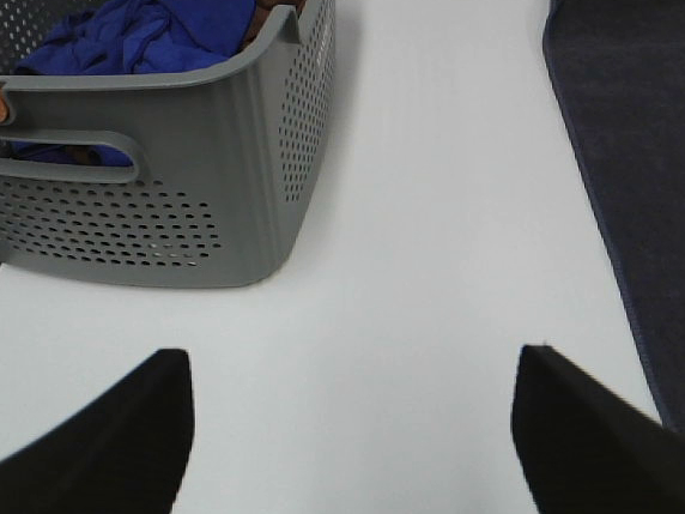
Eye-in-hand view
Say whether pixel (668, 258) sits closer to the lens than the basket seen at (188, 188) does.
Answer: nope
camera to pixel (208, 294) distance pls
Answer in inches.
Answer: 16.9 inches
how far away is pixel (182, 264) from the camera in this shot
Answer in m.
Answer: 0.399 meters
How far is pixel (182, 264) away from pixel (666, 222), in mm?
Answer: 364 millimeters
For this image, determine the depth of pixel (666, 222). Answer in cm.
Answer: 45.7 centimeters
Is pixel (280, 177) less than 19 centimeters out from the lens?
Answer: nope
